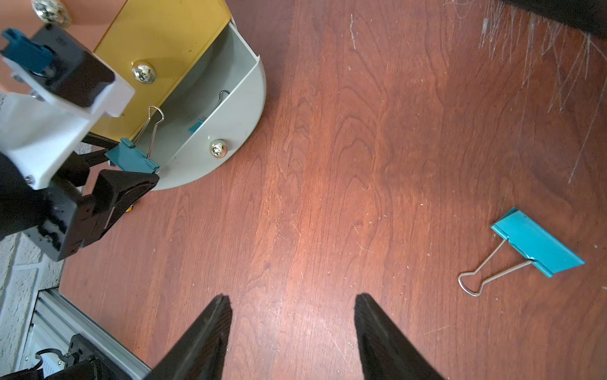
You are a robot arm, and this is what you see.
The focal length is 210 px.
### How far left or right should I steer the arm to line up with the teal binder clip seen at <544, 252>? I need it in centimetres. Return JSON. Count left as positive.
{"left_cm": -21}

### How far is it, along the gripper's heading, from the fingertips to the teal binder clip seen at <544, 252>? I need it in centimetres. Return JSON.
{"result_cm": 8}

